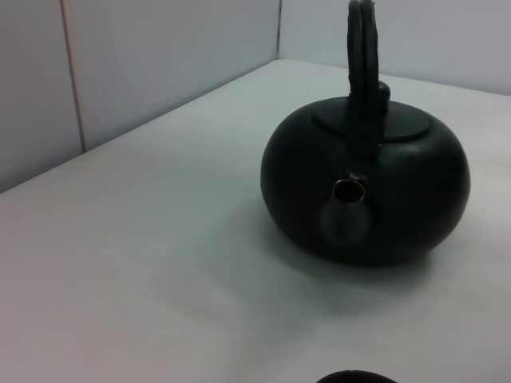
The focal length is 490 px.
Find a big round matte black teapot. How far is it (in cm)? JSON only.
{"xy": [366, 177], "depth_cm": 26.9}
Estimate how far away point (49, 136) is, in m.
0.413
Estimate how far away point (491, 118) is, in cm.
55.6
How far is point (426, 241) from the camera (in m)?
0.289
